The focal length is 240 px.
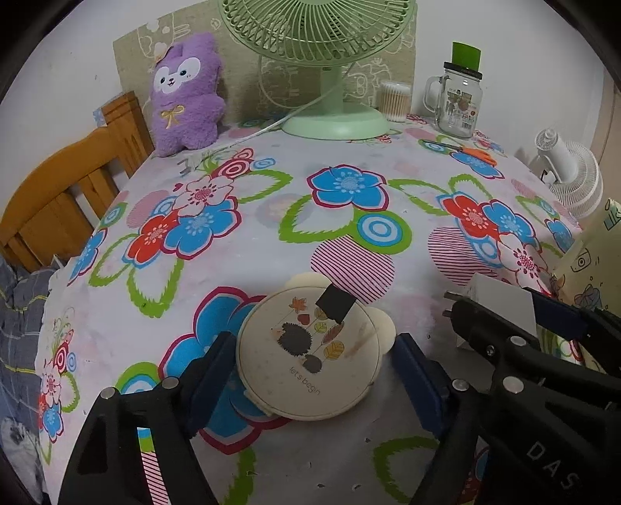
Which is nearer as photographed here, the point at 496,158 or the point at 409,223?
the point at 409,223

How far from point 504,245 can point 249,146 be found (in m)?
0.320

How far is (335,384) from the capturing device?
3.92 inches

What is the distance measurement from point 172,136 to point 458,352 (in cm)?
42.9

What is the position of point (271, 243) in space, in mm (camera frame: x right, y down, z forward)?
(-29, -20, 167)

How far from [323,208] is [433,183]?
0.414 feet

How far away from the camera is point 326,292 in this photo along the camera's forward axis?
0.130m

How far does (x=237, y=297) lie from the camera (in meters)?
0.140

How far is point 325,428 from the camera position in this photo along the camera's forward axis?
9.4 cm

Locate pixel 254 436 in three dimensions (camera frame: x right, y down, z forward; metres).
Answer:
(-0.028, 0.078, 0.091)

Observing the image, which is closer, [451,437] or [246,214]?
[451,437]

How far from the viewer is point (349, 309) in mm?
123

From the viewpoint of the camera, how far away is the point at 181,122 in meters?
0.268

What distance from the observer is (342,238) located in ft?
0.547

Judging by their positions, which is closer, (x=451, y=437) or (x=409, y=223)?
(x=451, y=437)

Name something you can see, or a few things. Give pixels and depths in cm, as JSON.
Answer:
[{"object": "round hedgehog case", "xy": [308, 359], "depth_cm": 10.7}, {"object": "flowered counter", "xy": [271, 217], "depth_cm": 18.5}, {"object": "purple plush", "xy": [186, 94], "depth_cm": 24.4}]

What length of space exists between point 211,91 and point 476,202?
1.293ft

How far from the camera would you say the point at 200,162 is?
0.267m
